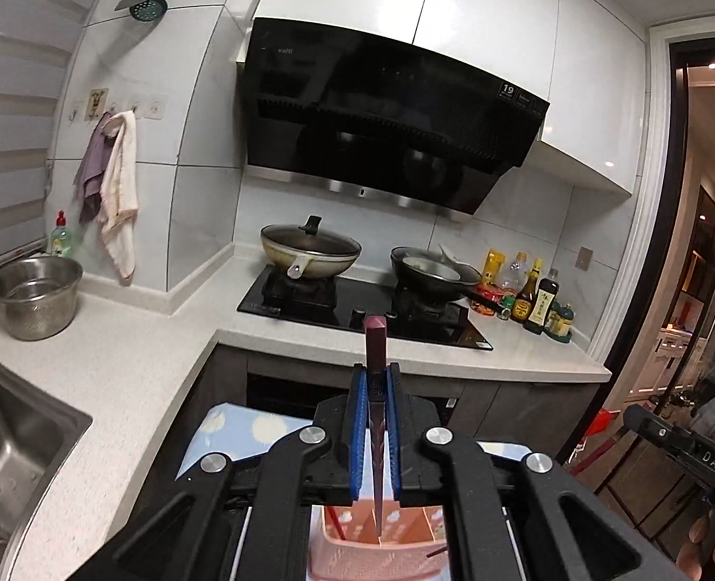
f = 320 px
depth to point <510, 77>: 725 millimetres.
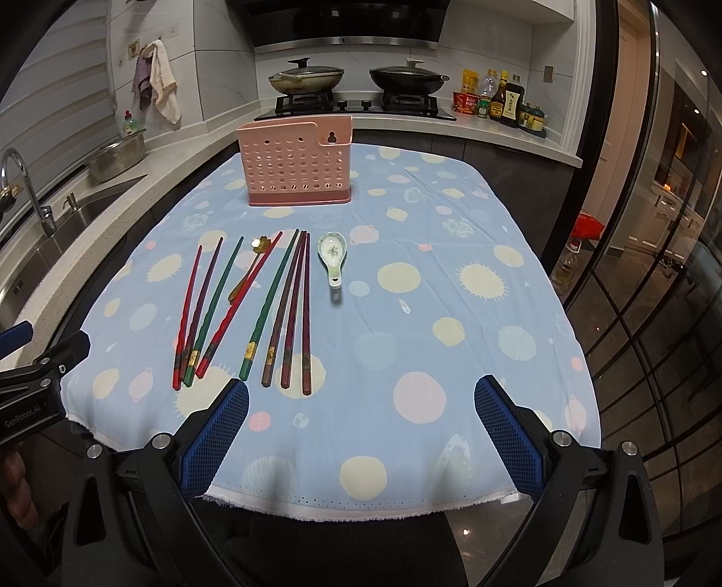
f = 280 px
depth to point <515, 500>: 157 millimetres.
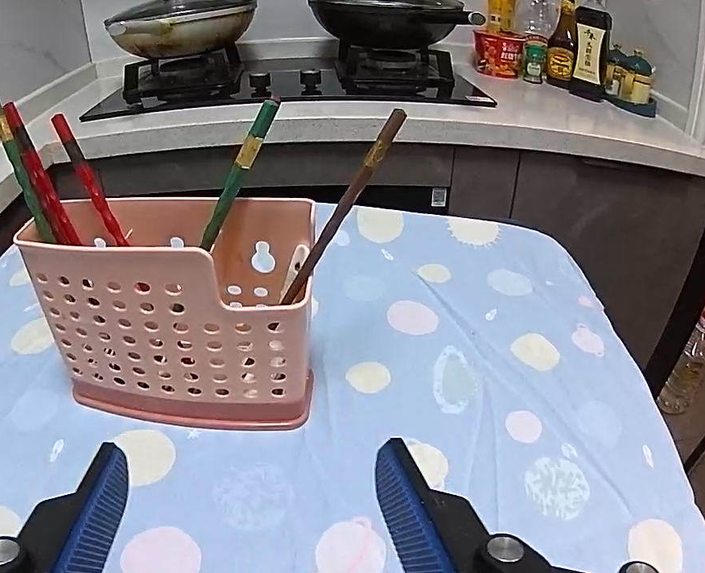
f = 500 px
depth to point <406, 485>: 96 millimetres.
